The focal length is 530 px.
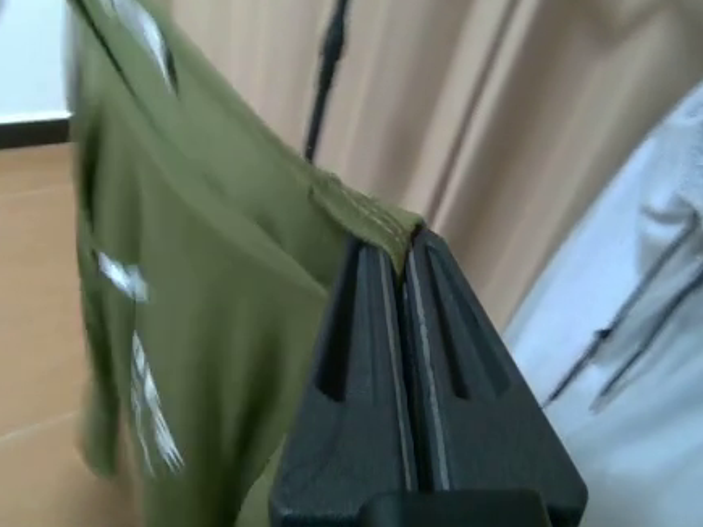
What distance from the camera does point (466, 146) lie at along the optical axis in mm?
715

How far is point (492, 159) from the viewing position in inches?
28.86

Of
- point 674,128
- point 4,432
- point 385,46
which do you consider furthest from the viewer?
point 4,432

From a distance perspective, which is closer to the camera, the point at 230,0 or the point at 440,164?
the point at 440,164

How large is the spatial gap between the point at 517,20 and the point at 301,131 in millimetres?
508

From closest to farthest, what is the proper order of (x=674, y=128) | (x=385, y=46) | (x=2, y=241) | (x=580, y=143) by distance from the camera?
(x=674, y=128) < (x=580, y=143) < (x=385, y=46) < (x=2, y=241)

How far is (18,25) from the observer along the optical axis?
1.649 meters

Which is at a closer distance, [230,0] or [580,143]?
[580,143]

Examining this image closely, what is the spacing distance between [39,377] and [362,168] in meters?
0.862

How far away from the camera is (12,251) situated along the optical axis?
1433 millimetres

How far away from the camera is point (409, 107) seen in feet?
2.605

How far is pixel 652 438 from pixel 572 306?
0.241 m

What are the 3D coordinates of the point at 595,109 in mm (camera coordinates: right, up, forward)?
(263, 166, 557)

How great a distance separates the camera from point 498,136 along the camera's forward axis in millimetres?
713

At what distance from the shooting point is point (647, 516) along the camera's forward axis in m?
0.281

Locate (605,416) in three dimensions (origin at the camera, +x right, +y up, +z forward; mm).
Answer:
(183, -110, 374)

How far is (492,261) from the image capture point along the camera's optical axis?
0.755m

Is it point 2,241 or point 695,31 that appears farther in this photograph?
point 2,241

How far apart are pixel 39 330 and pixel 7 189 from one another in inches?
24.51

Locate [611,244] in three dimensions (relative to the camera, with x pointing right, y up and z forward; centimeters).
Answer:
(25.7, 1.8, 51.1)

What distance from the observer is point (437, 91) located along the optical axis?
0.696 metres

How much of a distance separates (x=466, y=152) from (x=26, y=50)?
1665mm

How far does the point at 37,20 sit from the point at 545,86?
171.4 cm
